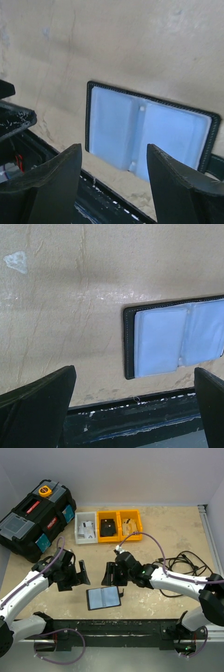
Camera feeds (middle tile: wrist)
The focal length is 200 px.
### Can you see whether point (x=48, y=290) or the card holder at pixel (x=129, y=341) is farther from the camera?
card holder at pixel (x=129, y=341)

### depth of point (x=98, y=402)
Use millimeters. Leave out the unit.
283

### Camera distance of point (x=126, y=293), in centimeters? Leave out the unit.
20.9

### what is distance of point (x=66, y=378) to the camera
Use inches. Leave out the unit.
5.3

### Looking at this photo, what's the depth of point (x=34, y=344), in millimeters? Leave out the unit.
215

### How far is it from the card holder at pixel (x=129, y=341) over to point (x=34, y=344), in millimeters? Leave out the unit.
99

